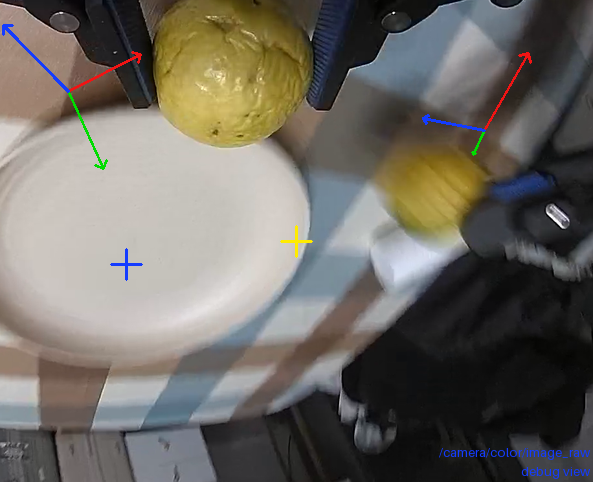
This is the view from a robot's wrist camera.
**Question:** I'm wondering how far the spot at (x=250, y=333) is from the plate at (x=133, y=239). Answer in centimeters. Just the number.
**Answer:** 18.8

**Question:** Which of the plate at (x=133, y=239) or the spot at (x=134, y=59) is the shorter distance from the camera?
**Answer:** spot at (x=134, y=59)

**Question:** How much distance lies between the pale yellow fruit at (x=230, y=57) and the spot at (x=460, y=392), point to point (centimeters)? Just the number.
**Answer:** 83.9

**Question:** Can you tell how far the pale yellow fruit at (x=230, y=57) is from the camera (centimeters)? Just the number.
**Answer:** 9.2

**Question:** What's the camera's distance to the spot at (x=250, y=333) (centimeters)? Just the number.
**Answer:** 38.2

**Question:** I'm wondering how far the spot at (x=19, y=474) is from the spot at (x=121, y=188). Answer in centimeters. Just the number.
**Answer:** 164.9

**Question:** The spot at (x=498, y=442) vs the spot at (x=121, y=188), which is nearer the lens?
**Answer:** spot at (x=121, y=188)

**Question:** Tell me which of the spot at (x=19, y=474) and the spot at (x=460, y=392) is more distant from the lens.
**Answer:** spot at (x=19, y=474)

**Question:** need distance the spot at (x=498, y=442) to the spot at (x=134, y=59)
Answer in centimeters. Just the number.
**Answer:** 326.4

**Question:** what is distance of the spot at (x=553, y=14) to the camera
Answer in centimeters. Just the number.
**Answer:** 24.4

